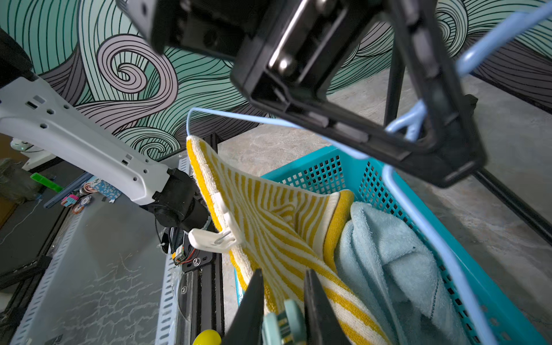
From where the picture was taken, pixel <303, 237> is about 26.9 centimeters away.
From where the picture was taken, the white peg seen at <221, 235> is about 14.0 centimeters away.
From where the picture was taken, the mint peg seen at <283, 324> is about 6.9 centimeters away.
